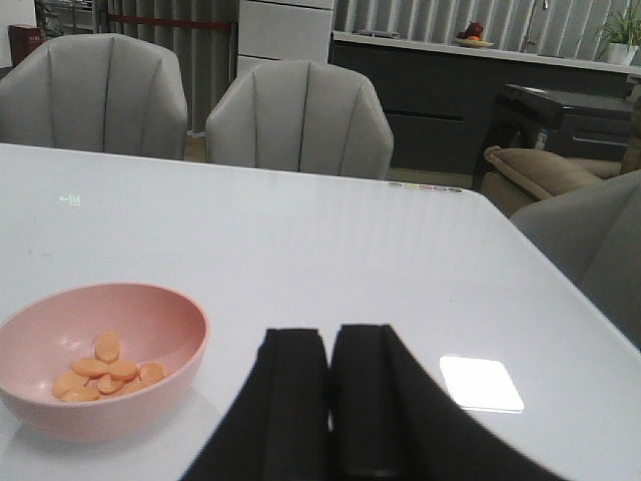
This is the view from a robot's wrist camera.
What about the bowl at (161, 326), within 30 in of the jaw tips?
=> yes
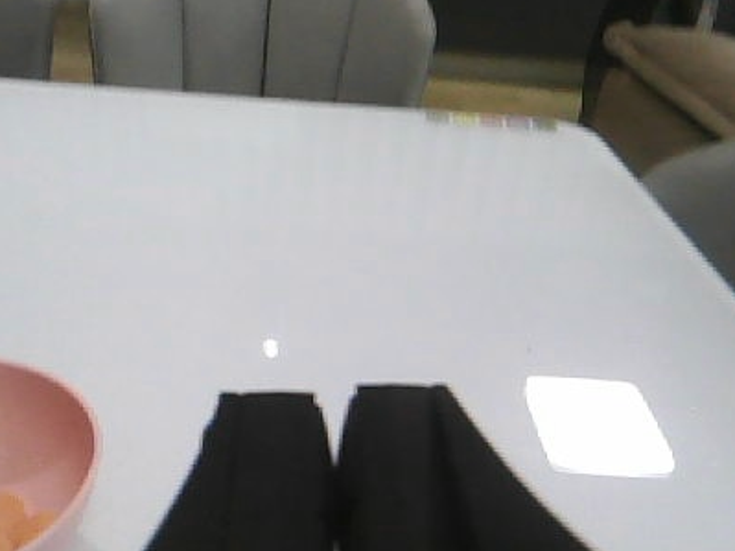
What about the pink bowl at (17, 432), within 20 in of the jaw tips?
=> yes
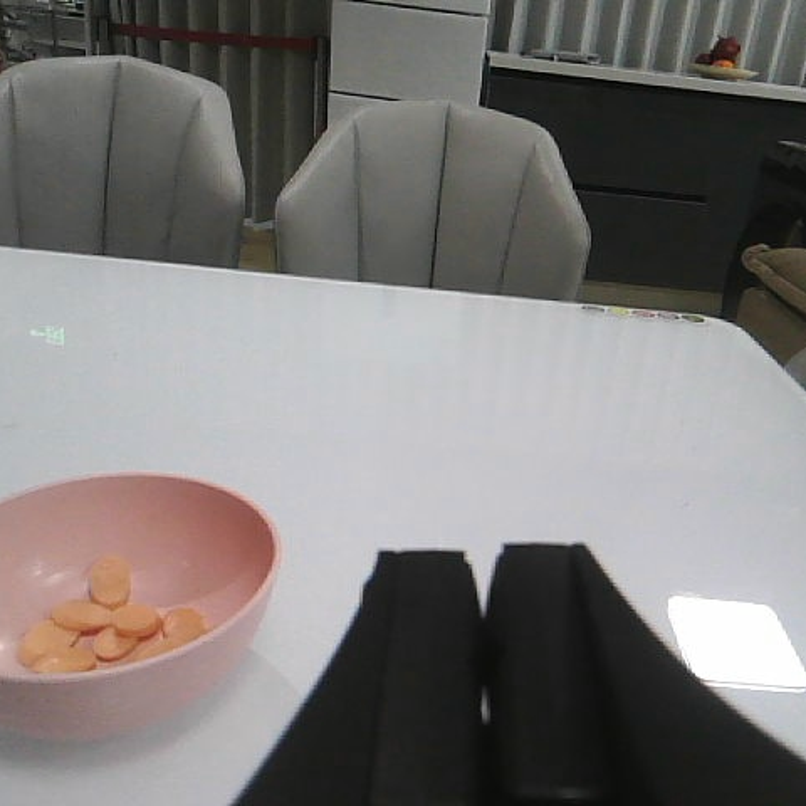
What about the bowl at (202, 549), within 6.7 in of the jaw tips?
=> no
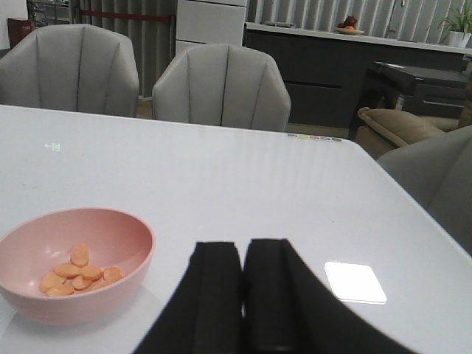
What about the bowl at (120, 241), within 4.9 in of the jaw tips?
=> no
